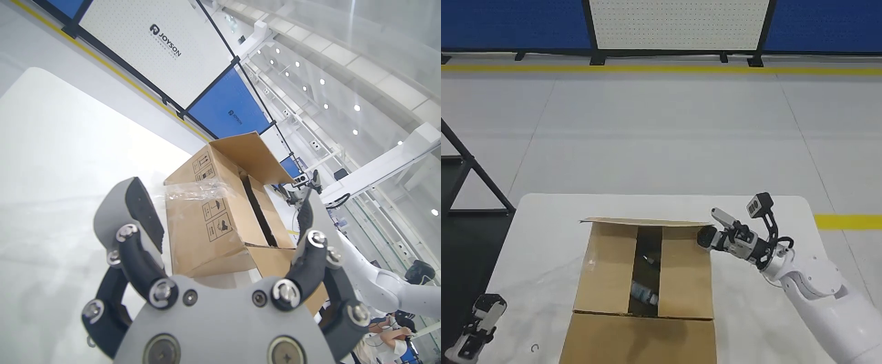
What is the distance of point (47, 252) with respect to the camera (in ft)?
0.602

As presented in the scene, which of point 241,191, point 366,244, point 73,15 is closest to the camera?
point 241,191

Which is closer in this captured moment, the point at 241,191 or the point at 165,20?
the point at 241,191

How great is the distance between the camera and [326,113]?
6242 mm

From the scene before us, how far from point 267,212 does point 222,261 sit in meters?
0.219

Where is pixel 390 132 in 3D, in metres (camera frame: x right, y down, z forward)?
(5.020, -1.491, 4.617)

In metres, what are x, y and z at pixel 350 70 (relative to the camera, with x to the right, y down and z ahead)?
(3.773, -3.376, 4.653)

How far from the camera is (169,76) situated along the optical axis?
2.066 m

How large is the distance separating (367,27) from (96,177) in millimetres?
6790

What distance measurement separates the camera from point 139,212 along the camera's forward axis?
0.320 feet

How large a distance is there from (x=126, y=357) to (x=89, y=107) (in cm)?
47.7

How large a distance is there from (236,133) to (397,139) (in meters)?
5.105

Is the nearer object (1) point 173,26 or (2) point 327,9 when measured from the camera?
(1) point 173,26

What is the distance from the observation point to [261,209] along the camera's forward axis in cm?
43.2

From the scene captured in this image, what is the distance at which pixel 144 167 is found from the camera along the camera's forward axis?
40.0 cm

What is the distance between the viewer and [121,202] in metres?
0.092

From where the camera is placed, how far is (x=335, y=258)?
7.6 centimetres

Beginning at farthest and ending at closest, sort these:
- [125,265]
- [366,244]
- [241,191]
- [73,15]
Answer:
1. [366,244]
2. [73,15]
3. [241,191]
4. [125,265]

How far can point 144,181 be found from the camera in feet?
1.235

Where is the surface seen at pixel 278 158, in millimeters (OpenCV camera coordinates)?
(1360, -591, 4142)

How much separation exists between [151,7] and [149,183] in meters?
2.143

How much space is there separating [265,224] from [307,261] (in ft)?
1.167

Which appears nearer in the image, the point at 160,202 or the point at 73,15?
the point at 160,202
